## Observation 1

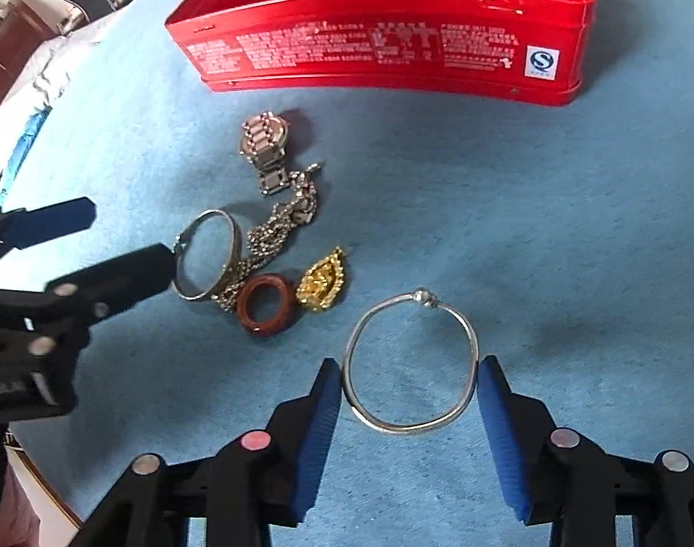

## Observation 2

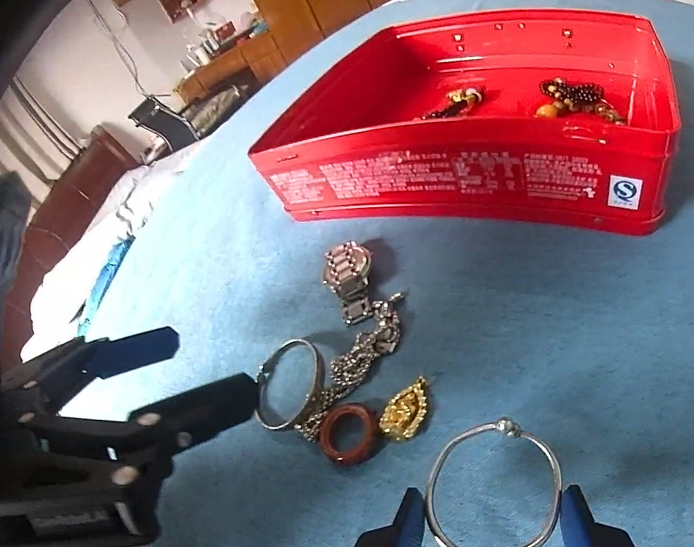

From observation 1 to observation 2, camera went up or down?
up
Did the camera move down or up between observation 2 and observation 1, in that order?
down
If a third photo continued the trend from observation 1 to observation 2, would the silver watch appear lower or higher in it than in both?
lower
